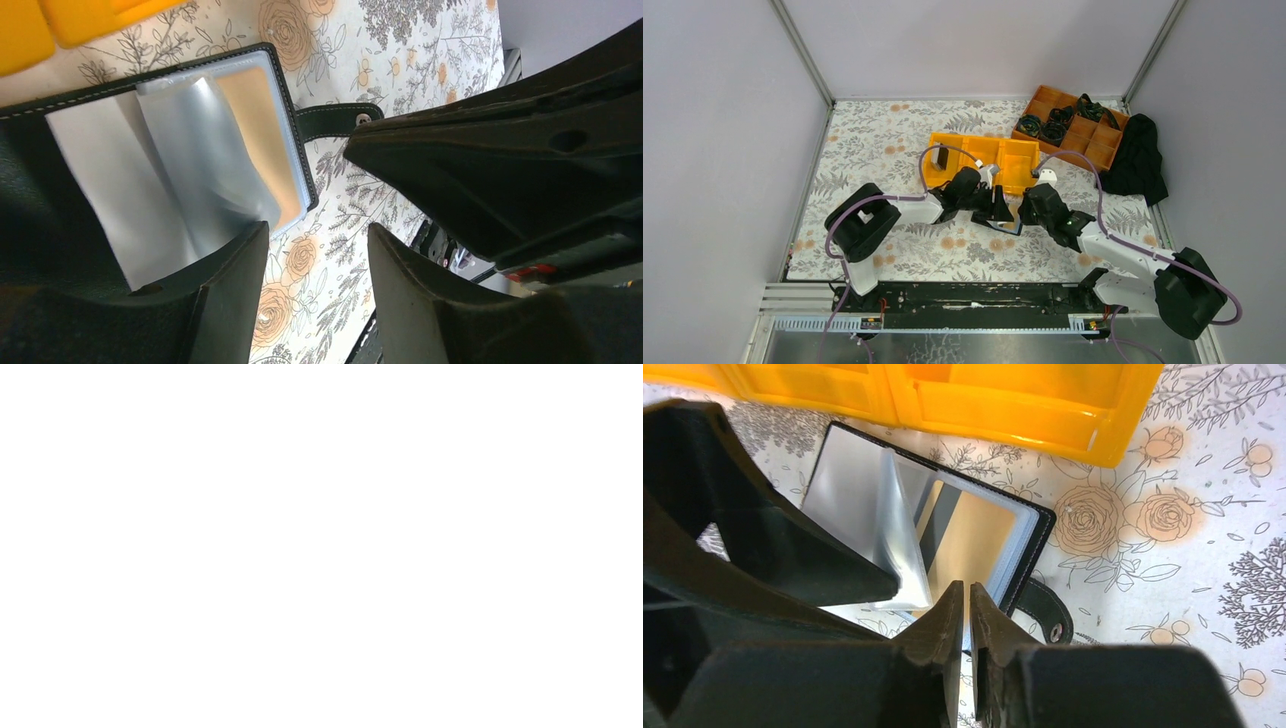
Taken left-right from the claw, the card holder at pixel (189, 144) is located 2 in to the left.
